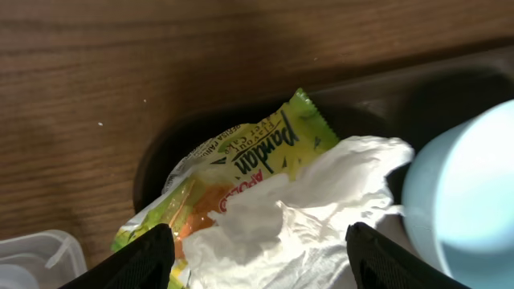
In the gripper frame, how far must I translate up or down so I'm aligned with the white tissue located at (274, 247)? I need it in centimetres. Round it. Count up as positive.

-3

How much distance separates the camera from the white tissue located at (274, 247)? I need it in centimetres. Round it.

13

